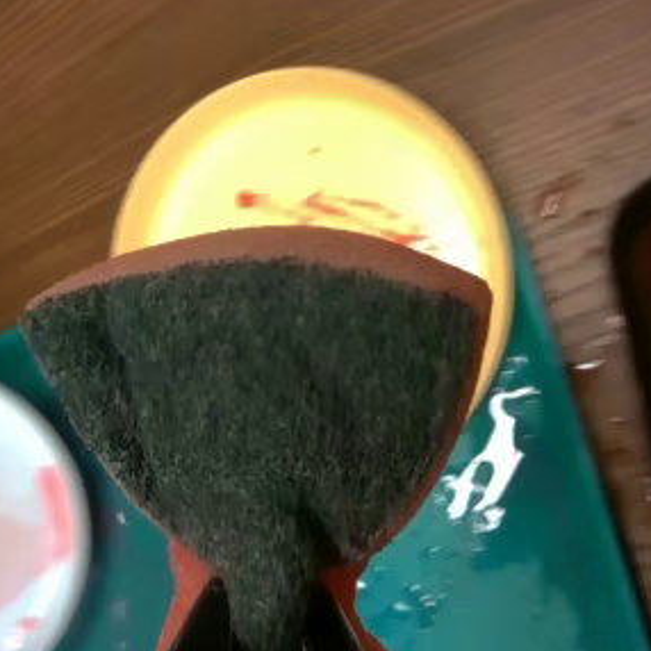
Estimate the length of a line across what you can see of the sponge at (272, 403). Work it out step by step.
Actual size ≈ 4.8 cm
Opposite edges: (140, 503), (452, 267)
Size in pixels = √((452 − 140)² + (503 − 267)²) = 391 px
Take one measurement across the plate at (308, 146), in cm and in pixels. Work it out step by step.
Actual size ≈ 17.1 cm
Opposite edges: (164, 134), (512, 270)
Size in pixels = √((512 − 164)² + (270 − 134)²) = 374 px
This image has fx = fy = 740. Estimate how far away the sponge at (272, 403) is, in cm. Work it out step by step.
Distance from the camera = focal length × actual size ÷ size in pixels = 740 × 4.8 ÷ 391 = 9.1 cm
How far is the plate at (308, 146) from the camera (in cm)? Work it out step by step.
Distance from the camera = focal length × actual size ÷ size in pixels = 740 × 17.1 ÷ 374 = 33.8 cm
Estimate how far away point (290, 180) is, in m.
0.34
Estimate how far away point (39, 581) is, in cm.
37.7
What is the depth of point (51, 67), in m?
0.43
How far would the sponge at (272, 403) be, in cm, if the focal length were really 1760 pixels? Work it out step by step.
Distance from the camera = focal length × actual size ÷ size in pixels = 1760 × 4.8 ÷ 391 = 21.6 cm
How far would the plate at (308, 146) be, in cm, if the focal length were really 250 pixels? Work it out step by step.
Distance from the camera = focal length × actual size ÷ size in pixels = 250 × 17.1 ÷ 374 = 11.4 cm
